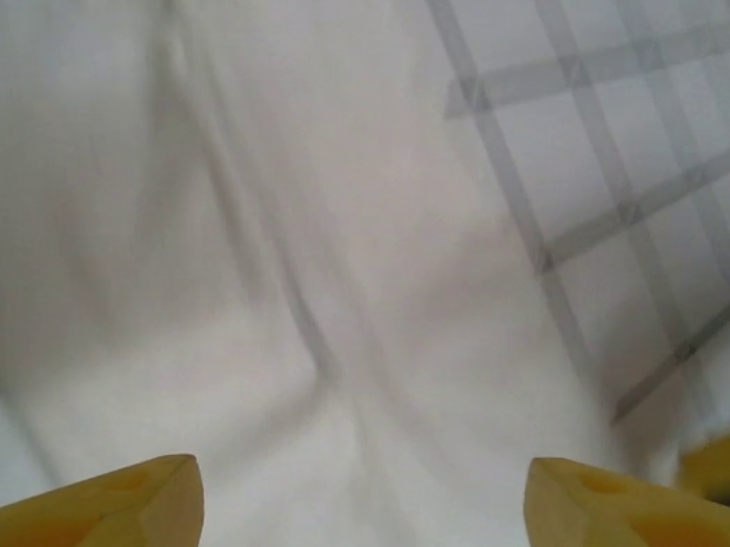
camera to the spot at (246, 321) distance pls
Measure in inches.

8

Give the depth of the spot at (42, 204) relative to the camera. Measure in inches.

7

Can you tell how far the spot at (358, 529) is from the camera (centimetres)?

22

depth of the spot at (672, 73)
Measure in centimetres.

43

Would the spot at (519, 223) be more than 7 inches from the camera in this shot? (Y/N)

Y

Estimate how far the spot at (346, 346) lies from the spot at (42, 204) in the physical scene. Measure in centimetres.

13

